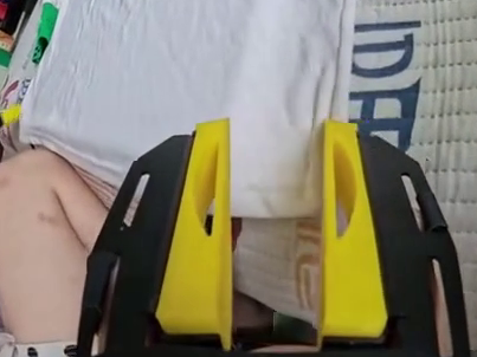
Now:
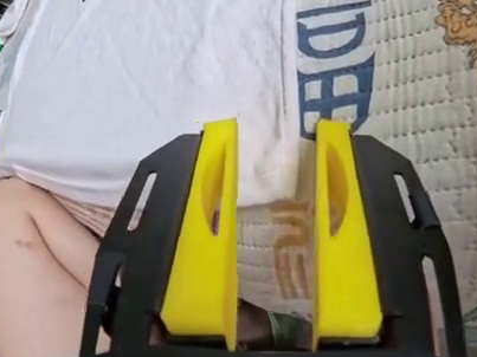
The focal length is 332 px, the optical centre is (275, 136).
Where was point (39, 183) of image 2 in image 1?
[67, 157]
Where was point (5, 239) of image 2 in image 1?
[27, 213]
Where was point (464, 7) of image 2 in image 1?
out of view
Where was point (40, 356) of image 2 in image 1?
[52, 334]
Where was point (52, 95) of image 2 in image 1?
[83, 74]
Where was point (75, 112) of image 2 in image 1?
[105, 96]
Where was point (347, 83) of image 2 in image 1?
[389, 107]
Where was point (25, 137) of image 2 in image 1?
[57, 108]
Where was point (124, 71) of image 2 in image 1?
[159, 61]
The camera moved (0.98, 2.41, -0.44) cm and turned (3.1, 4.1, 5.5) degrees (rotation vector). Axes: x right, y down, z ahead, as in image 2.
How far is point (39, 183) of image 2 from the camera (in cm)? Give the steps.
In image 1: (67, 157)
Lens distortion: too large to triangulate
Depth: about 48.8 cm
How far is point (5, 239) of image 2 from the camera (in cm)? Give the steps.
In image 1: (27, 213)
Lens distortion: too large to triangulate
Depth: about 41.0 cm
